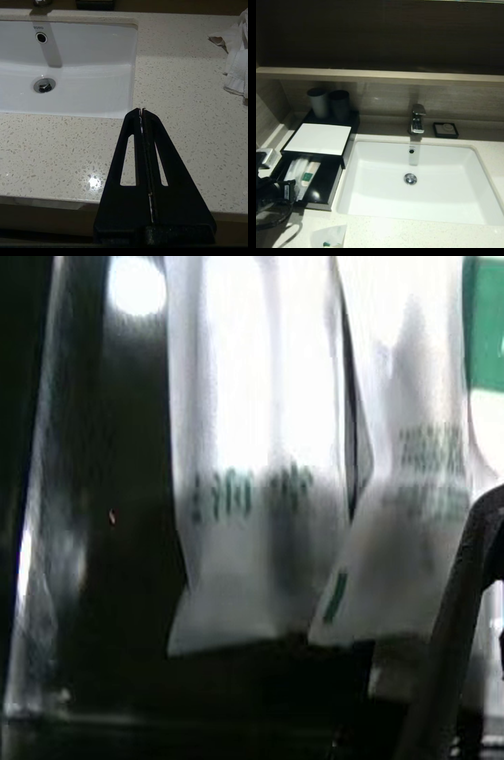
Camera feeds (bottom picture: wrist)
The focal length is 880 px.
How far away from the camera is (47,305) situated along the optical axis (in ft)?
0.749

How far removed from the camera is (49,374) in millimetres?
227

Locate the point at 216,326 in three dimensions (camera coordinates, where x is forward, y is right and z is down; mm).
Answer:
(199, -6, -39)

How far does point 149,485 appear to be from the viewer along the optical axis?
22.0cm

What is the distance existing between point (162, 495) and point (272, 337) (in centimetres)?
4.8

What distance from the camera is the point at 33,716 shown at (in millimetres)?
215

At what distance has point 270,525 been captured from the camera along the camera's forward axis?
0.196m

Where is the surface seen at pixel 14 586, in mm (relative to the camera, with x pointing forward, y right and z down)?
(219, -52, 18)

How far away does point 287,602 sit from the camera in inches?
7.79

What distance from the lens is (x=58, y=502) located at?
222mm

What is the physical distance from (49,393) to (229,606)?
0.226 feet

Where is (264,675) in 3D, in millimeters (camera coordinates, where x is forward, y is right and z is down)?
(206, 3, 39)

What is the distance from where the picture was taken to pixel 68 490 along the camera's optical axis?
0.730 feet

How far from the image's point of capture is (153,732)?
0.685 ft
